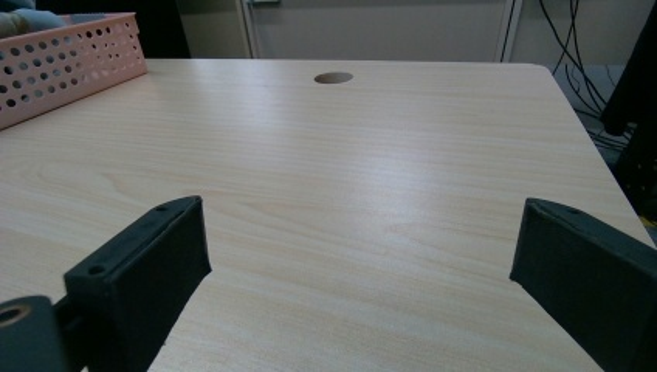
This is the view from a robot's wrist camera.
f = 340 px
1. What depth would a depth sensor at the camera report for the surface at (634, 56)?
997 millimetres.
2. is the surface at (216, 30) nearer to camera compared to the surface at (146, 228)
Nope.
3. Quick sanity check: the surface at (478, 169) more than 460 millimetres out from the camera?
Nope.
